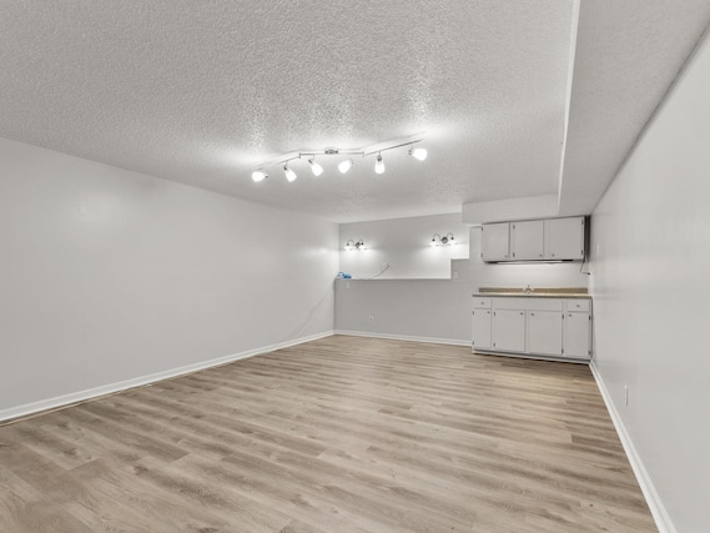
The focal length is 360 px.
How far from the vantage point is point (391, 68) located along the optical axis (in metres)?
2.05

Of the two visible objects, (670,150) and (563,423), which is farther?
(563,423)

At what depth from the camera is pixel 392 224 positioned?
7363 millimetres

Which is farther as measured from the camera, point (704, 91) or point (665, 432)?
point (665, 432)

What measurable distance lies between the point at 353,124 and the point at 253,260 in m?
3.39

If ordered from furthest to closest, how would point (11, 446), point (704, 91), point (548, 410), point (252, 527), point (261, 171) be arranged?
point (261, 171)
point (548, 410)
point (11, 446)
point (252, 527)
point (704, 91)

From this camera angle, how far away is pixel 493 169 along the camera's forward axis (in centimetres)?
406

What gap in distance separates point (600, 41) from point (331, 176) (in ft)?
9.97

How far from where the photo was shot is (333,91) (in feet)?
7.58

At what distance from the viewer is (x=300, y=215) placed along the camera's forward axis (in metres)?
6.70

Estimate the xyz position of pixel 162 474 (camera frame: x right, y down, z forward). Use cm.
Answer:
(-119, 128, 214)

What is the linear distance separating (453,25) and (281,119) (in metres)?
1.43

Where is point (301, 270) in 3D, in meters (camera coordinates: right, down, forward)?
(-1.03, 0.07, 6.73)

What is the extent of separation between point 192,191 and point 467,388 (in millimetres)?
4205

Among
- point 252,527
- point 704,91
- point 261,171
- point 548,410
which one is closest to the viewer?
point 704,91

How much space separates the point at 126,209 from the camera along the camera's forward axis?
3.94m

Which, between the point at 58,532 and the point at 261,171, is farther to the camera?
the point at 261,171

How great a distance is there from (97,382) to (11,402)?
694mm

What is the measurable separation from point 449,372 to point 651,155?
3.25 m

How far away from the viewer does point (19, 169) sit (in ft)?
10.2

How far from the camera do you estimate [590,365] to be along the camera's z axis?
195 inches

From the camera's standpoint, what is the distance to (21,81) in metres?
2.15

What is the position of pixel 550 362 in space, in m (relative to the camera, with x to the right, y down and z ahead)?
(2.81, 1.38, 5.26)
